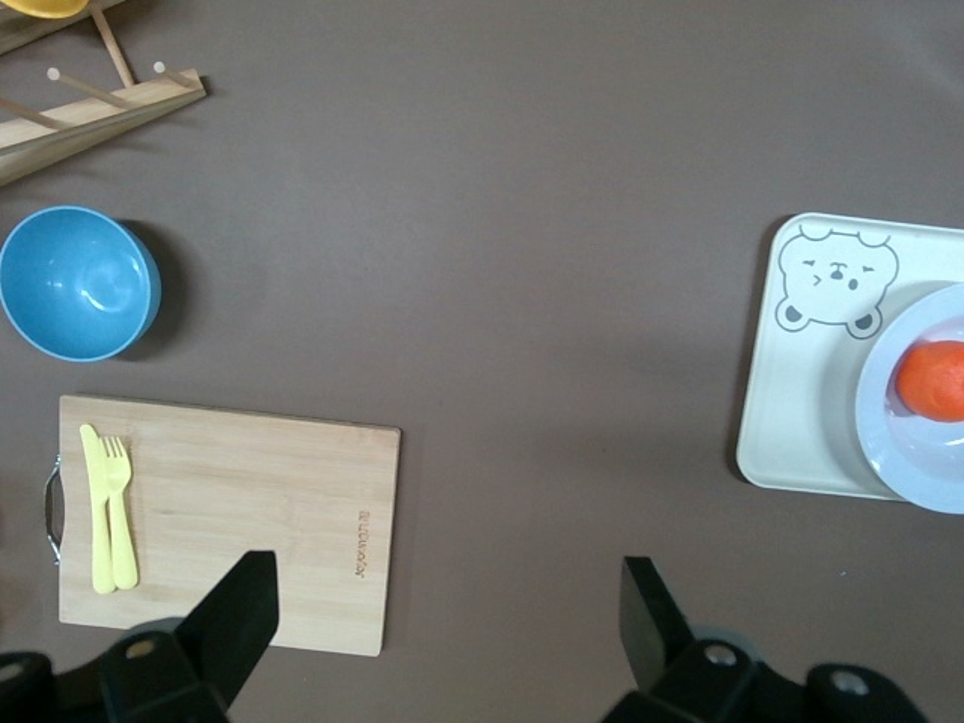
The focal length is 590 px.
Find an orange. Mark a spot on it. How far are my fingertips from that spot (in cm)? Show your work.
Where the fingertips would meet: pixel (450, 588), depth ≈ 16.4 cm
Orange: pixel (928, 380), depth ≈ 52.7 cm
Ahead = object depth - fingertip depth = 52.7 - 16.4 = 36.3 cm
Right of the fingertips ≈ 41.3 cm
Down from the fingertips ≈ -5.1 cm
Straight-line distance = √(ahead² + right² + down²) = √(36.3² + 41.3² + (-5.1)²) = 55.2 cm
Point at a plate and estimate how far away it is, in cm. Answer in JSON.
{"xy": [915, 452], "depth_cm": 57.1}
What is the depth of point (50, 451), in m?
0.58
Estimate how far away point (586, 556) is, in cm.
59.1
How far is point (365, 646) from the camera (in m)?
0.59
